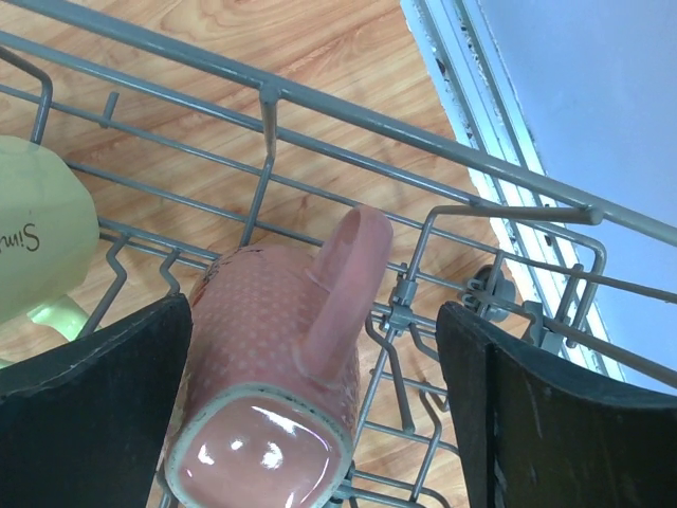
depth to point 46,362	89 millimetres
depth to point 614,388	75 millimetres
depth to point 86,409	87 millimetres
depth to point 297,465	129 millimetres
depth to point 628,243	284 millimetres
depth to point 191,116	257 millimetres
